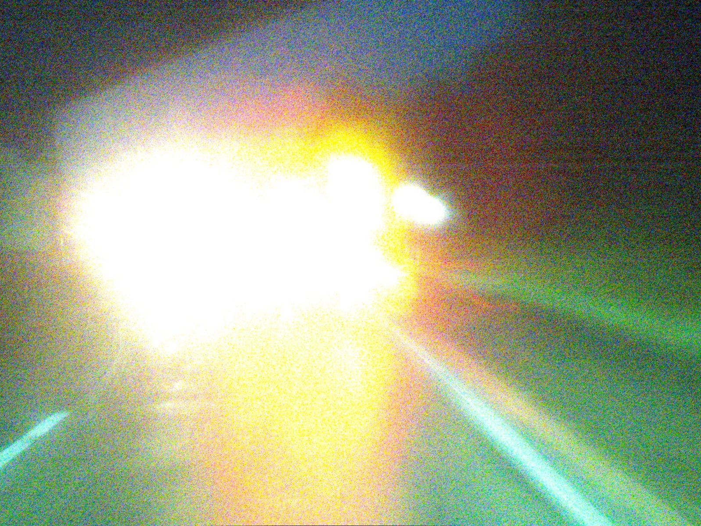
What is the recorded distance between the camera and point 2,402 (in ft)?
43.4

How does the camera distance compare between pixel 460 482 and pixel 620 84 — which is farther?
pixel 620 84

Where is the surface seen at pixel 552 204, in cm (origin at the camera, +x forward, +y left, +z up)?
(5411, -727, 208)

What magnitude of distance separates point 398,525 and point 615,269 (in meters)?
23.9

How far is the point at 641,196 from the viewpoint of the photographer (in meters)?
35.1

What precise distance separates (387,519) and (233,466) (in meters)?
1.94

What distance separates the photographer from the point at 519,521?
25.7 ft

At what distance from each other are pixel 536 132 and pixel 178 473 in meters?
44.8

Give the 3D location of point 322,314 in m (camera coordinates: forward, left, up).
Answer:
(23.83, 0.45, -0.82)

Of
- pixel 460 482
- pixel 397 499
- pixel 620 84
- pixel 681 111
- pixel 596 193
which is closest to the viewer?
pixel 397 499

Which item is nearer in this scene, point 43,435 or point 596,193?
point 43,435

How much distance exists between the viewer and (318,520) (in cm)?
771

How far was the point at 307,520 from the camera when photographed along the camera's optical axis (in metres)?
7.68

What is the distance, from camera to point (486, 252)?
2152 inches

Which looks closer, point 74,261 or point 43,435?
point 43,435

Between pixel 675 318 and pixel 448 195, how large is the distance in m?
35.1

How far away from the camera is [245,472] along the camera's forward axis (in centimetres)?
913

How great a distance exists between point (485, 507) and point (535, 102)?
1780 inches

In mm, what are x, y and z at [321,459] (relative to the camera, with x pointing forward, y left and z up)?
(9820, 191, -1273)

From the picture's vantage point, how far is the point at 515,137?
55065mm

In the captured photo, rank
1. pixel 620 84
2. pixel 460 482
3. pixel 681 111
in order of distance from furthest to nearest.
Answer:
1. pixel 620 84
2. pixel 681 111
3. pixel 460 482

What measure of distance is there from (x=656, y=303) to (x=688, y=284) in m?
1.79

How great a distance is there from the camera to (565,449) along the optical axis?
34.0 feet
